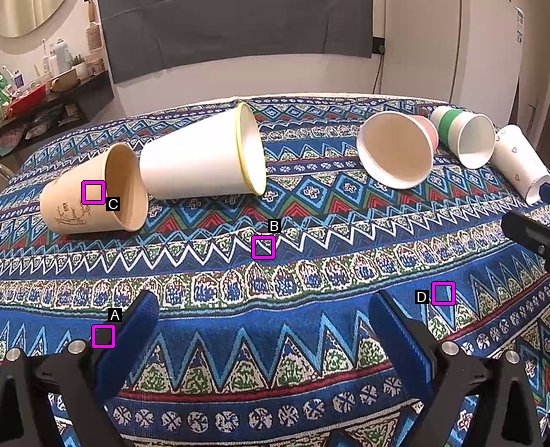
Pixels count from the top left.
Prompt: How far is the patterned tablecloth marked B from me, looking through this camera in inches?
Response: 7.2

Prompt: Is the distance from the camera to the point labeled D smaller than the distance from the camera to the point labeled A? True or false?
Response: false

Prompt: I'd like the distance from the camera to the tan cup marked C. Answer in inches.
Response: 5.9

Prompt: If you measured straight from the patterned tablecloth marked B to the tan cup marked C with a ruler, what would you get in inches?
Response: 5.0

